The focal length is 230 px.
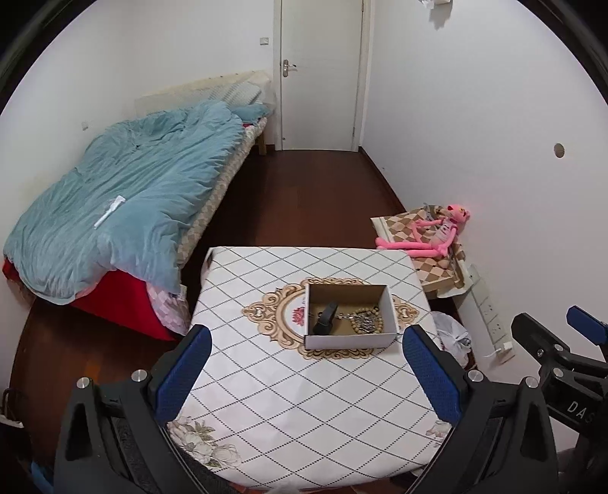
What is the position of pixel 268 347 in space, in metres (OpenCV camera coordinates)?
(-0.077, 0.186, 0.458)

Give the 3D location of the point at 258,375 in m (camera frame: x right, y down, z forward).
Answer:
(-0.094, 0.231, 0.414)

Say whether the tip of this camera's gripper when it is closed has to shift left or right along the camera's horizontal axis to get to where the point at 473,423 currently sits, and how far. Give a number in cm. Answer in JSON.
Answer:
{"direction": "right", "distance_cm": 5.1}

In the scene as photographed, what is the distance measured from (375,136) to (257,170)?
1.178 m

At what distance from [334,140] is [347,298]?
2.357m

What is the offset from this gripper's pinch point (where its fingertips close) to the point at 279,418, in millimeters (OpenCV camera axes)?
(-48, 259, 223)

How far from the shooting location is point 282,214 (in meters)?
1.559

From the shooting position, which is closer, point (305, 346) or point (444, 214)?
point (305, 346)

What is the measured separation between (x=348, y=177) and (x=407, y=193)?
69.0 centimetres

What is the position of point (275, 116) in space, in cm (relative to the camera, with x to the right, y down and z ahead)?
(-32.3, -151.5, 214.2)

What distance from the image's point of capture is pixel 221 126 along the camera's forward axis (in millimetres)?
1251

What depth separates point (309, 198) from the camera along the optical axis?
171.4 centimetres

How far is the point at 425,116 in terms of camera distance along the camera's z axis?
106.7 cm

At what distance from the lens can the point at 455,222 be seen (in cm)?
88.9

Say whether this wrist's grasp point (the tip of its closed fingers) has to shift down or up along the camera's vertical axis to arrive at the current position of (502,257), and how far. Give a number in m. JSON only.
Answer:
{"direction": "up", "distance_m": 0.037}

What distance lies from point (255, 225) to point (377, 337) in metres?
1.205

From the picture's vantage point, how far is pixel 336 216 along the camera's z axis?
1562 mm

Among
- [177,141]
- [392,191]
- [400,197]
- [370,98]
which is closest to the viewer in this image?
[177,141]

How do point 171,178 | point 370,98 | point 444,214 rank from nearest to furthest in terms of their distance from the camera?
point 171,178 < point 444,214 < point 370,98

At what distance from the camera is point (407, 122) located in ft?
4.260

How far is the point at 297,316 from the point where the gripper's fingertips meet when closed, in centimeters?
39.6

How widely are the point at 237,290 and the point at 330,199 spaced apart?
4.322 ft

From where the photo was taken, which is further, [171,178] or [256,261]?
[171,178]

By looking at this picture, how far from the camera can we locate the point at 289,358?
442mm

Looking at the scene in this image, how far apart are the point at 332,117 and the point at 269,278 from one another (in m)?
2.264

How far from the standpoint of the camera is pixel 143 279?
51.4cm
